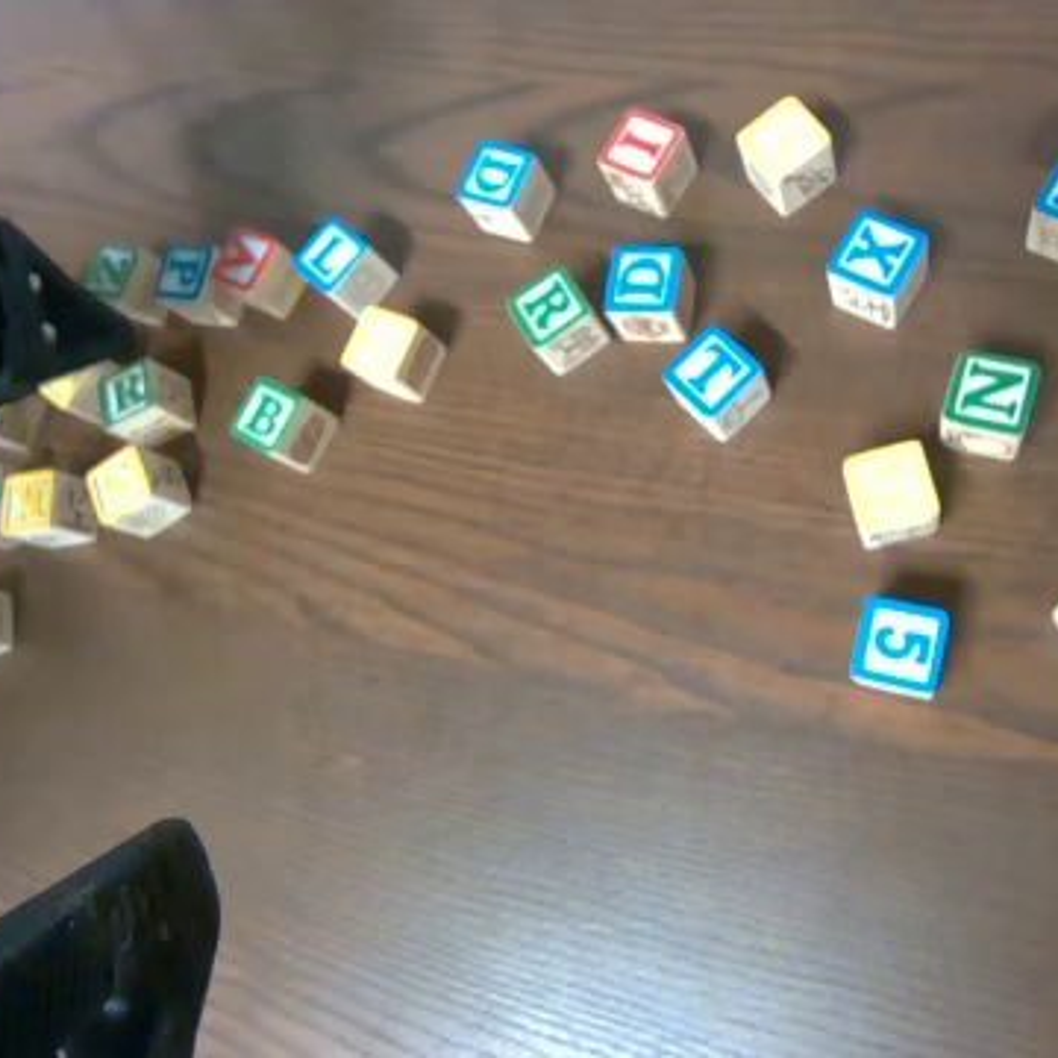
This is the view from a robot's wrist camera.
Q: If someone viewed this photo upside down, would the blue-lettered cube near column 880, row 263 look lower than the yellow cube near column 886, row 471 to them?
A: Yes
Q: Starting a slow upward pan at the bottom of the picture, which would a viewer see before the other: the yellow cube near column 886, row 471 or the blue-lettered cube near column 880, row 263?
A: The yellow cube
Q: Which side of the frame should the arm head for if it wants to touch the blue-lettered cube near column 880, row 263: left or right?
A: Right
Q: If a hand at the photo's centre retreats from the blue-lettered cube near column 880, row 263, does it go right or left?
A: Left
